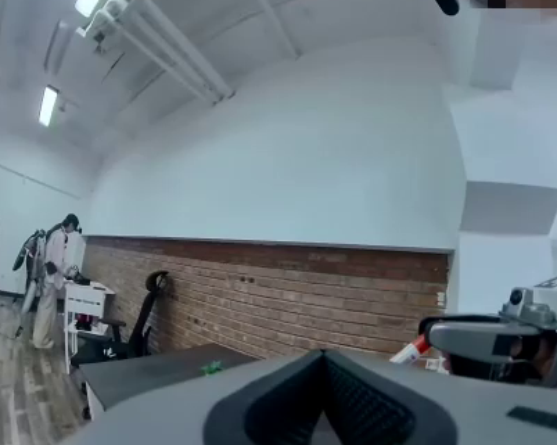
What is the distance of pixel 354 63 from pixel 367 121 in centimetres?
62.7

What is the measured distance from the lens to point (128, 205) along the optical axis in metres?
2.297

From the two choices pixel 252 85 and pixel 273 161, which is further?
pixel 252 85

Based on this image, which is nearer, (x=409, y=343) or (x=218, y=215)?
(x=409, y=343)

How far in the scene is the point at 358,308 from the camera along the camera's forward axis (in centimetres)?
90.0

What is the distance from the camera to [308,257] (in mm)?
1117

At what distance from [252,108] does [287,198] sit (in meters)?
0.947

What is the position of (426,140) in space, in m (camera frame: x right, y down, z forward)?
(0.699, -0.424, 0.842)

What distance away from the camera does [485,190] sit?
511 millimetres

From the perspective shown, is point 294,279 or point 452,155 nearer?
point 452,155

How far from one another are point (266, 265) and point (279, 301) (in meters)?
0.228

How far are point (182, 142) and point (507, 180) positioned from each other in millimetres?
2426

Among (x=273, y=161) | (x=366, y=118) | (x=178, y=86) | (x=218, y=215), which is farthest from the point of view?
(x=178, y=86)

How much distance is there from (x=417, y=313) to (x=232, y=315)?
1.071m

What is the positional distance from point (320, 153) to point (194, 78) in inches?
57.09

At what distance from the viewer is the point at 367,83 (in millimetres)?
1135

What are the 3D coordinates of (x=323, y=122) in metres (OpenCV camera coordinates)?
(0.252, -0.606, 1.191)

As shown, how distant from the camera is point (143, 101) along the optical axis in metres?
2.452

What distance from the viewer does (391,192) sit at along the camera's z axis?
2.819 feet

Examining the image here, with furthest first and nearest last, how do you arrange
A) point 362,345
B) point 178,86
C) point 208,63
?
point 178,86 > point 208,63 > point 362,345

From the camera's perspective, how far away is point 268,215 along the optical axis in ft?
3.830

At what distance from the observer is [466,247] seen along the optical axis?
23.22 inches

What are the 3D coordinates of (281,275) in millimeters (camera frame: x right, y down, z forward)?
(15, 298, 1164)
